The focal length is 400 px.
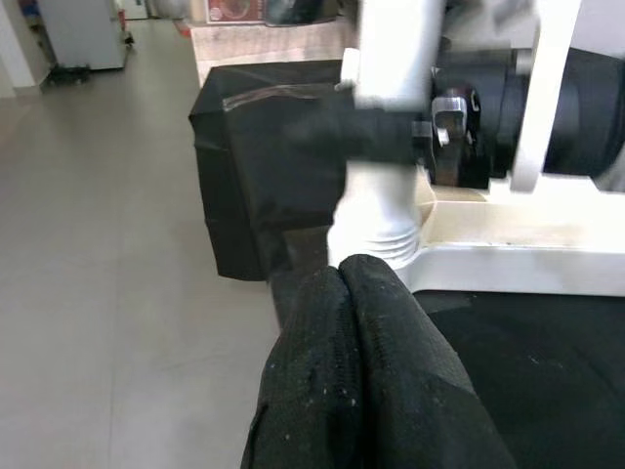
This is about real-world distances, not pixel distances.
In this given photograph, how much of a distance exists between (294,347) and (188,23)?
122.0 centimetres

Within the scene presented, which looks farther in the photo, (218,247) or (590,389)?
(218,247)

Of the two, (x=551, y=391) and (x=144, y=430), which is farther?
(x=144, y=430)

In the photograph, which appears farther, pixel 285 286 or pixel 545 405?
pixel 285 286

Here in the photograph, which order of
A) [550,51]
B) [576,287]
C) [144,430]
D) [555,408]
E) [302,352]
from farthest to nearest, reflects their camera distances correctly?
1. [144,430]
2. [576,287]
3. [555,408]
4. [550,51]
5. [302,352]

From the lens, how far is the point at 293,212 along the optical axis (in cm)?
34.1

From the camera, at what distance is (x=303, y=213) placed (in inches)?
13.41

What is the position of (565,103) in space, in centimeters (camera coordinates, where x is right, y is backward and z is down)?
(8.9, -14.3, -4.7)

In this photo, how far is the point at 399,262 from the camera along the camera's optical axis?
0.242 meters

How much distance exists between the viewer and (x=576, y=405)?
20.9 cm

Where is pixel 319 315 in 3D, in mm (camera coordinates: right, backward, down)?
(0, -72, 15)

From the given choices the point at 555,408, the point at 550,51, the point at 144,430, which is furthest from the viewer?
the point at 144,430

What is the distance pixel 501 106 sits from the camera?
0.482 feet

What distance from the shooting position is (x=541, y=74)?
0.446 feet

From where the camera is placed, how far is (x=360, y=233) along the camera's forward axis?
0.232m

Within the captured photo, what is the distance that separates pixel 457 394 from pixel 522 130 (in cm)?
11.9

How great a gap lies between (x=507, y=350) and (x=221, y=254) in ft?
2.784

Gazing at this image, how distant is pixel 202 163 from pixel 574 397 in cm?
74.1

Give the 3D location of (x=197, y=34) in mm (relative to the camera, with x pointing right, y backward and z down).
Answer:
(-322, -1052, -532)

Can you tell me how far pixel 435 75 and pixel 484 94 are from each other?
0.022 meters

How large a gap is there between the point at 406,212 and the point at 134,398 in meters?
0.880

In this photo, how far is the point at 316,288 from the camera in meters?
0.083

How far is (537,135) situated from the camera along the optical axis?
14.4cm
